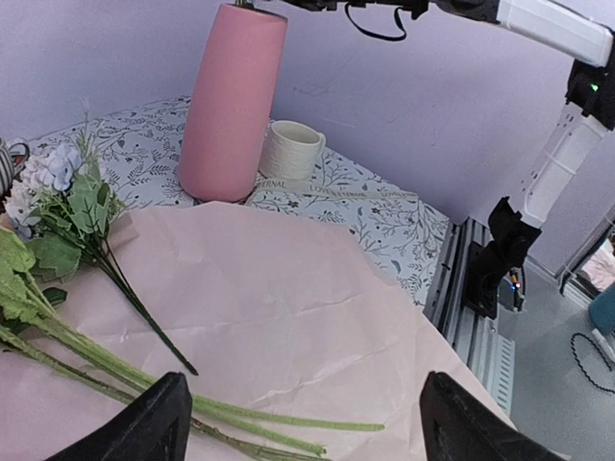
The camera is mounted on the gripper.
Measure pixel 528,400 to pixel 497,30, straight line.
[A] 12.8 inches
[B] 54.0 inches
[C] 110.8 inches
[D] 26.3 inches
[D] 26.3 inches
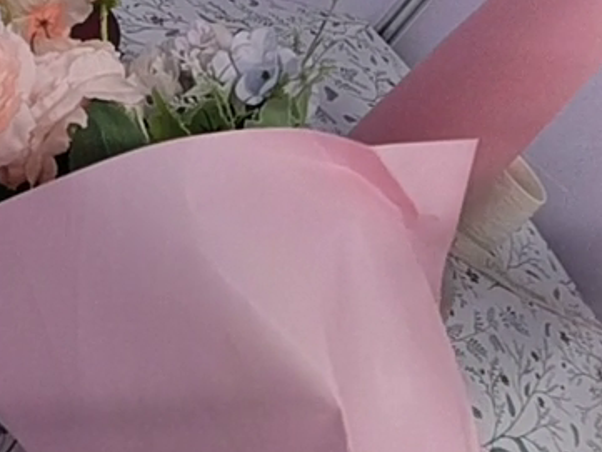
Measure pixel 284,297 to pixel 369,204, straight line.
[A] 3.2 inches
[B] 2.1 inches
[B] 2.1 inches
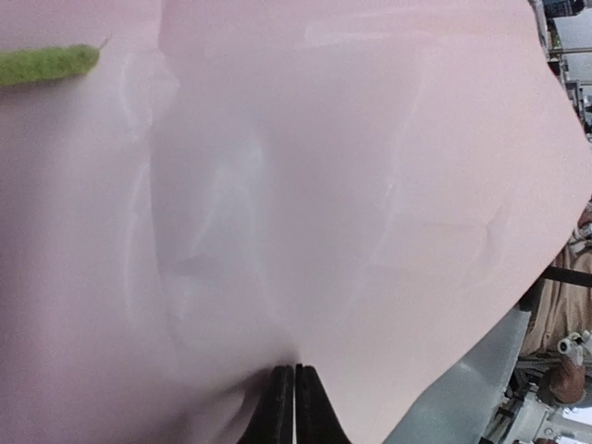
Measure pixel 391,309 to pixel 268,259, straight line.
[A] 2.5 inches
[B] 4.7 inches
[A] 2.5 inches
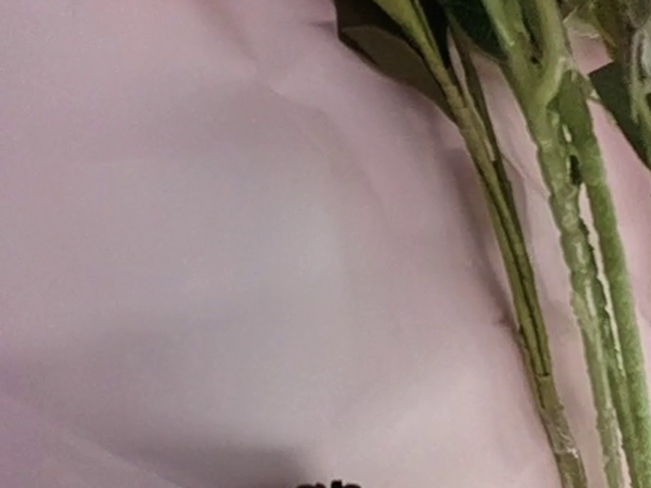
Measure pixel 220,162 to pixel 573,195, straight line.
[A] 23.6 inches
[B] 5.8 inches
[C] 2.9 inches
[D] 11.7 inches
[C] 2.9 inches
